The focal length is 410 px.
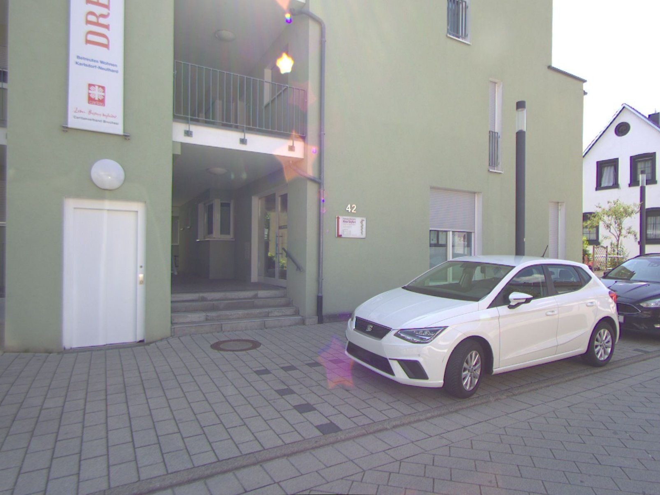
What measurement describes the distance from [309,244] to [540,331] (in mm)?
4492

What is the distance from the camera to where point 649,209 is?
70.2 feet

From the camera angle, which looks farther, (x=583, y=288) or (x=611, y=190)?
(x=611, y=190)

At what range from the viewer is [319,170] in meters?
8.19

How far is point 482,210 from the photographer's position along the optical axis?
10.6 meters

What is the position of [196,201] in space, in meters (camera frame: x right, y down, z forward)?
(-4.40, -1.47, 13.41)

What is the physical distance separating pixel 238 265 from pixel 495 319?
28.3ft

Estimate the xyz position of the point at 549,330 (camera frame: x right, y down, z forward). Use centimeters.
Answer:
(268, 97, 494)

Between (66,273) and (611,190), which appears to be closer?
(66,273)

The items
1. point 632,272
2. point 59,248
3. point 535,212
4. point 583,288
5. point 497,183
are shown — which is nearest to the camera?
point 583,288

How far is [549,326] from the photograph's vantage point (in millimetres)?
4949

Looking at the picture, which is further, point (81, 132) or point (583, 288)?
point (81, 132)

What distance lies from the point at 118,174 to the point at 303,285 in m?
3.73

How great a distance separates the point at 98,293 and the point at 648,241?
993 inches

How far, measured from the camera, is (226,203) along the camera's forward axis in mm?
13128

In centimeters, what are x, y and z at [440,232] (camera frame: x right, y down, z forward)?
(277, -36, 1024)

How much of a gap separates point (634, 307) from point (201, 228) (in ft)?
38.8

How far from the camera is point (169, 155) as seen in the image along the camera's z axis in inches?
277

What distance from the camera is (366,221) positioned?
876 cm

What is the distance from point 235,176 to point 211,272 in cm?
330

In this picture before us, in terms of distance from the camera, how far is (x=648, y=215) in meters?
21.5

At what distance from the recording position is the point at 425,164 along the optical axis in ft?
31.6

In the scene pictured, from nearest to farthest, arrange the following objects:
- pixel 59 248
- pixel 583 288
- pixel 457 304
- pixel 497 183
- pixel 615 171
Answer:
pixel 457 304
pixel 583 288
pixel 59 248
pixel 497 183
pixel 615 171
